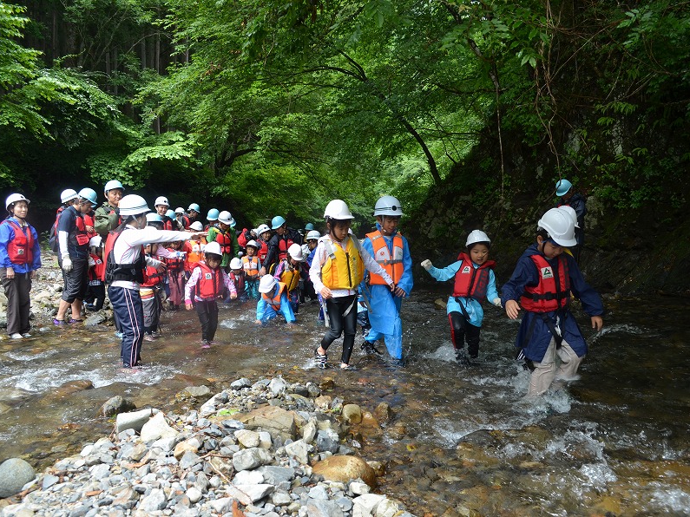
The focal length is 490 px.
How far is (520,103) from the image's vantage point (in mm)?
9163

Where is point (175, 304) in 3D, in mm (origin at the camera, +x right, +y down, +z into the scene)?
(-3629, 977, 10518)

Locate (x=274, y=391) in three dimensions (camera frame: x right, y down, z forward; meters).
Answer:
(-0.68, 1.29, 4.75)

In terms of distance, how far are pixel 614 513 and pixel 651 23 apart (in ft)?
14.8

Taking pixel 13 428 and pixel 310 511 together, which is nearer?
pixel 310 511

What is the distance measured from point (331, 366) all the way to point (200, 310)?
2.23 m

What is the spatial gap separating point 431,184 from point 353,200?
838 centimetres

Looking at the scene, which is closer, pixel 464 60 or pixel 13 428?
pixel 13 428

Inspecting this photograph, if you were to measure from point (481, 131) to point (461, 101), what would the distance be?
2178 millimetres

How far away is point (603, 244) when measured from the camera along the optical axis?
10337 millimetres

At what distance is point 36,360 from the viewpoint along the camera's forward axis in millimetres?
6578

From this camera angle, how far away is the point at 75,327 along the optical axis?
8458 millimetres

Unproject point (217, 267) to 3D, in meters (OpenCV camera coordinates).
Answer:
(-1.89, 0.13, 7.28)

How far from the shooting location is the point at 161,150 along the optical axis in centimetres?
1710

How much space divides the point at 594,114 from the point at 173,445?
11.1 m

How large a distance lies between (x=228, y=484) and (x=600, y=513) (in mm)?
2470

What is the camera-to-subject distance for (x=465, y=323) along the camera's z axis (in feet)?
20.8

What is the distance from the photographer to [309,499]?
3.09 meters

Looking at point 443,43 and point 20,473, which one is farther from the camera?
point 443,43

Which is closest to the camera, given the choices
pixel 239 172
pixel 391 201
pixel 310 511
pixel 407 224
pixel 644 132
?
pixel 310 511

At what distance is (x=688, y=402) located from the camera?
4999mm

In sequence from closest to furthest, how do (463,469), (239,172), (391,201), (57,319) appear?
(463,469), (391,201), (57,319), (239,172)

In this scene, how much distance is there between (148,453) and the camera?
339 cm
